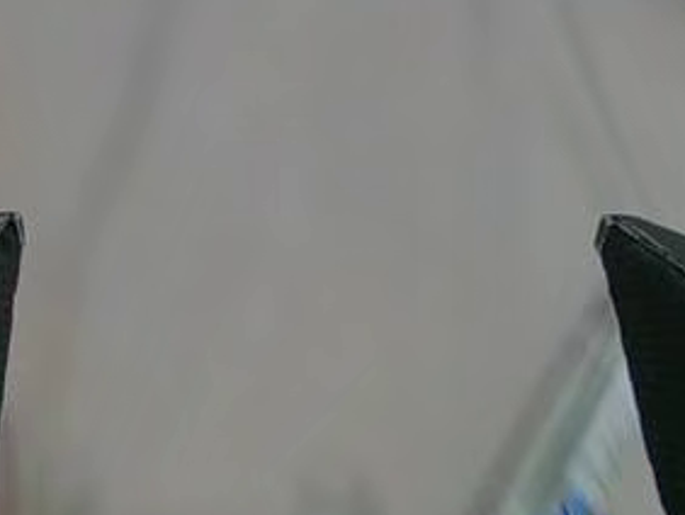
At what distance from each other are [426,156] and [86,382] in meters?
0.160

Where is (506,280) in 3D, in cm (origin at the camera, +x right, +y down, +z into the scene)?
(5.8, 0.8, 36.3)

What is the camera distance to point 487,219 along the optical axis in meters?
0.378

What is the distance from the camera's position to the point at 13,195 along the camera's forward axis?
14.04 inches

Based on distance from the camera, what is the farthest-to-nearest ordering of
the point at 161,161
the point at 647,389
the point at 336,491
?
the point at 161,161 → the point at 336,491 → the point at 647,389

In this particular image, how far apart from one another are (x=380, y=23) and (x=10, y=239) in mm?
346

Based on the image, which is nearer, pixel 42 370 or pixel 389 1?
pixel 42 370

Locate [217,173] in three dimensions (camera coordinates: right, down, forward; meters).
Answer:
(-0.049, -0.032, 0.375)

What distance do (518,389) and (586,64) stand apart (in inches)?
6.56

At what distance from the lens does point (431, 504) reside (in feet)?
1.021

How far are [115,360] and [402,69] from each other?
0.588 feet

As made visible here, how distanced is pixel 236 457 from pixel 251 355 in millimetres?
36

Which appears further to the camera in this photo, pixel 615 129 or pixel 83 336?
pixel 615 129

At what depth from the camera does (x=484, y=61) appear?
16.82 inches

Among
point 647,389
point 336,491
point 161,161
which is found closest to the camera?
point 647,389

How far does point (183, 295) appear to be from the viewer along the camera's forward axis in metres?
0.343

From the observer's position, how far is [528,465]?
31.6cm

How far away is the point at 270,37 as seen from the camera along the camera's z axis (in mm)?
421

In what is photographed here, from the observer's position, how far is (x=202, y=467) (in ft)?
1.012

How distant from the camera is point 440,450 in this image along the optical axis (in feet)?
1.055

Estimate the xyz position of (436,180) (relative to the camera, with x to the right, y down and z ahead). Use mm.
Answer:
(36, -30, 386)

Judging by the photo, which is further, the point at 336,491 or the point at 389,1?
the point at 389,1

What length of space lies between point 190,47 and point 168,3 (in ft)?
0.100
